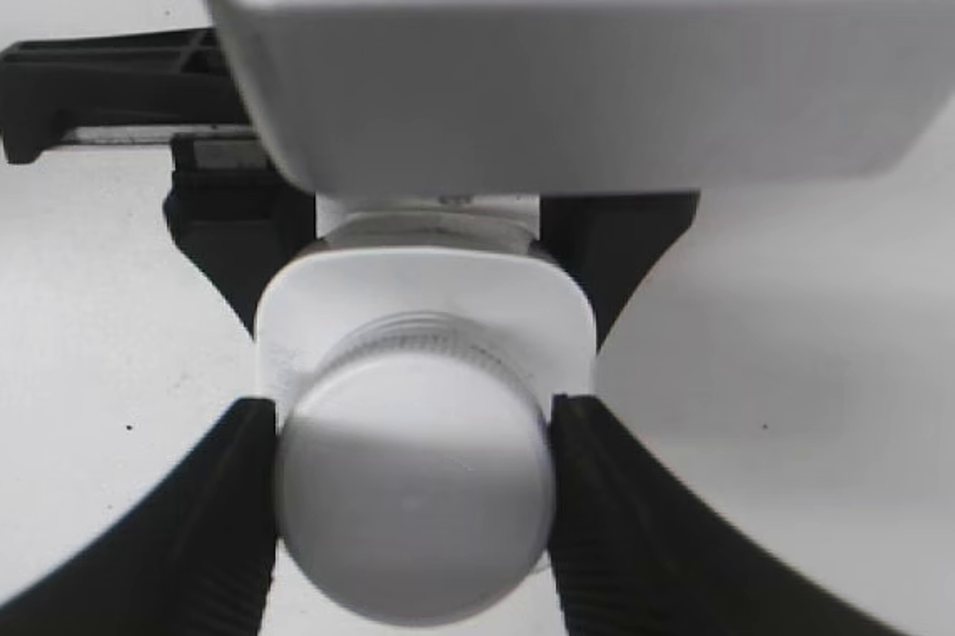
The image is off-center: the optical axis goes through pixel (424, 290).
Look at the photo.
Query: Give the 3D coordinates of the bottle relative to the camera origin, in inches, with the axis convention x right, y down, z forward.
Result: [0.0, 0.0, 5.0]
